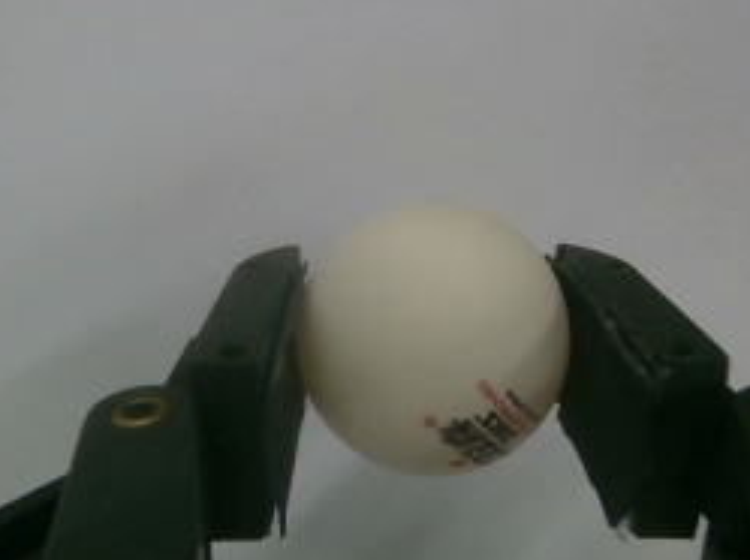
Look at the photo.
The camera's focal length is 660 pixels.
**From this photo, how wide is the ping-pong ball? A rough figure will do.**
3 centimetres

